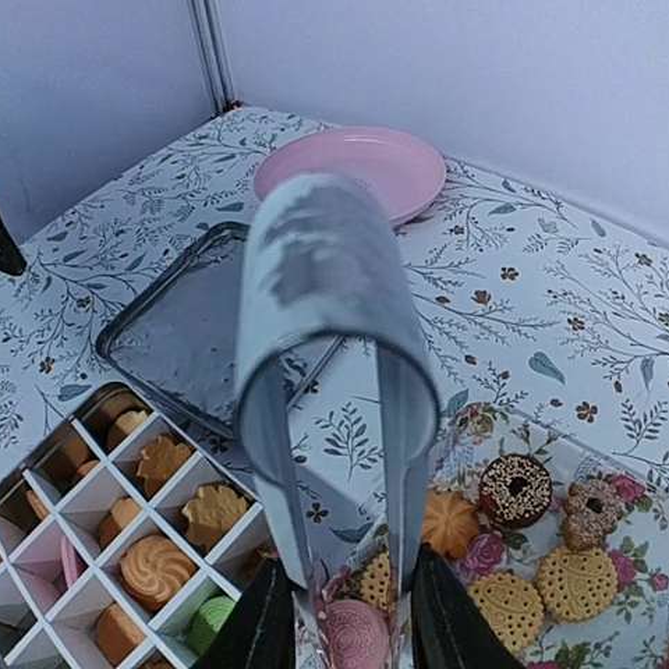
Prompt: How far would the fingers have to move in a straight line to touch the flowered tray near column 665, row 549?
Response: Close to 0.249 m.

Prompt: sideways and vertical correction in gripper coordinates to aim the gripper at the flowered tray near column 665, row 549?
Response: You'd move 0.196 m right and 0.130 m down.

